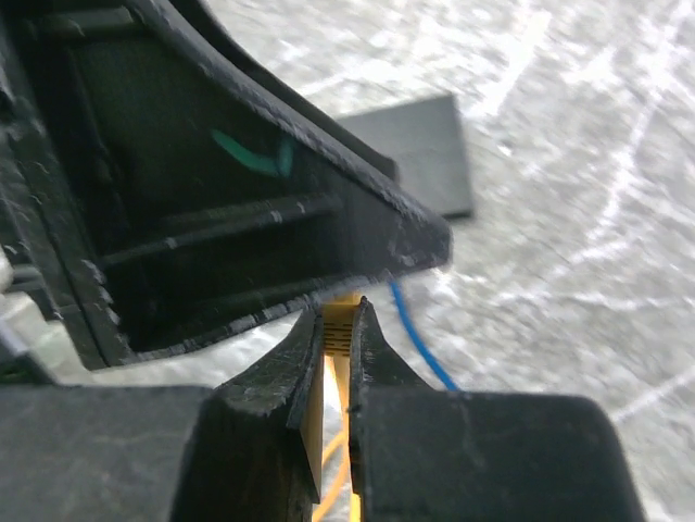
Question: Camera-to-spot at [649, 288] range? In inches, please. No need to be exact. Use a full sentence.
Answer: The distance from the camera to the spot at [649, 288] is 12 in.

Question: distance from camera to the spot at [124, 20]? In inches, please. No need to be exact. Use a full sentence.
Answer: The photo places the spot at [124, 20] at a depth of 3 in.

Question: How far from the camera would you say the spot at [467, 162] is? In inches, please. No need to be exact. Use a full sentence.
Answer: From the look of it, the spot at [467, 162] is 14 in from the camera.

